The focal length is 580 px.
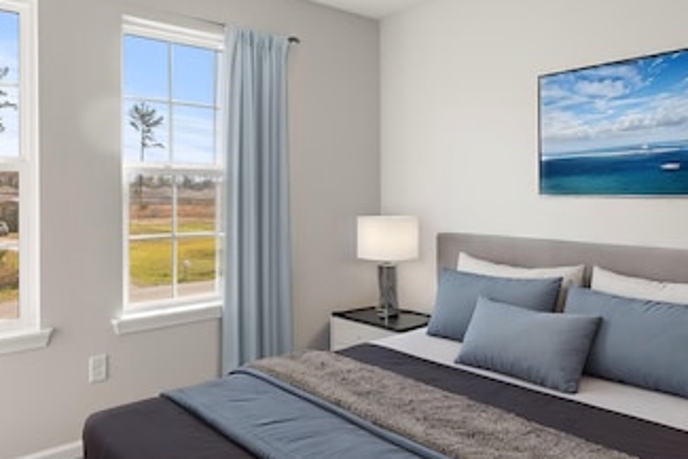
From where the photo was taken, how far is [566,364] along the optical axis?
7.98ft

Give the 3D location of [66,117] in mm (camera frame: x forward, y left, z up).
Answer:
(2797, 1403, 571)

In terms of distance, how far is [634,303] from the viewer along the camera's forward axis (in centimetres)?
258

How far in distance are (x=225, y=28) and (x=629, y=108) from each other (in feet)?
7.40

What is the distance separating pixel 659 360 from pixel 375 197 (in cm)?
231

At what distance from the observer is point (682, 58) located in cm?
278

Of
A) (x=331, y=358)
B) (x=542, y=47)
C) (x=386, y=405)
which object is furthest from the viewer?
(x=542, y=47)

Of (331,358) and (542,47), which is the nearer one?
(331,358)

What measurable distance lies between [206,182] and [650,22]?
8.31 feet

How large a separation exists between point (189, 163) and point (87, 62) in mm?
820

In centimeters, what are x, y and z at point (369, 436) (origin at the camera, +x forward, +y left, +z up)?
(189, -7, -65)

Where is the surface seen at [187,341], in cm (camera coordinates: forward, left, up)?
(334, 92, -64)

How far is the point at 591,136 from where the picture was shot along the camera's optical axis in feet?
10.2

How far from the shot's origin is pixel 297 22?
3739 mm

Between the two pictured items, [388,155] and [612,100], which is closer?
[612,100]

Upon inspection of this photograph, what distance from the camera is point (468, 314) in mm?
3068

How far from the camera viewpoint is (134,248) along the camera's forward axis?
10.5 ft

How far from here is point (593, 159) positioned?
10.2 feet

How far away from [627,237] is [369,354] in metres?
1.44

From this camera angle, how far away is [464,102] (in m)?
3.71

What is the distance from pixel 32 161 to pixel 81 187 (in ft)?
0.85

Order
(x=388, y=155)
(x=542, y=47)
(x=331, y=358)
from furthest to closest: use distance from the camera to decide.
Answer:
(x=388, y=155) → (x=542, y=47) → (x=331, y=358)

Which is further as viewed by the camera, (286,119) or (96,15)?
(286,119)
